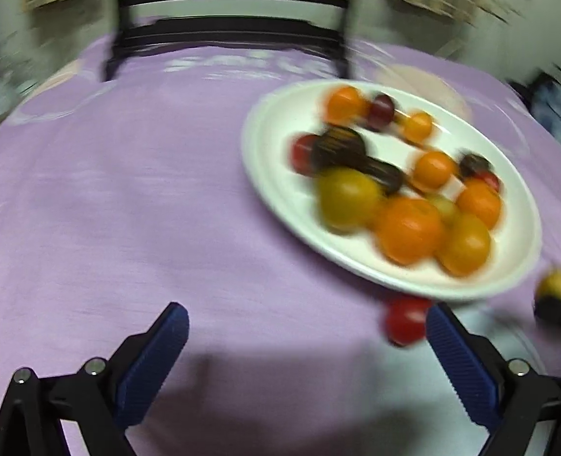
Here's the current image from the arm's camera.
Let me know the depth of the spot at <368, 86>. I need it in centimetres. 29.3cm.
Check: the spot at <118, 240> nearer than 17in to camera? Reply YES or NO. YES.
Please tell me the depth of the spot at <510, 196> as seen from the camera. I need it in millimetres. 218mm.
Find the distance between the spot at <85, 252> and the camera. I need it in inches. 6.5in.
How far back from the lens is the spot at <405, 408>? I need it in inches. 5.1in.
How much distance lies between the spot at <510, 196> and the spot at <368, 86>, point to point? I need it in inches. 7.5in.
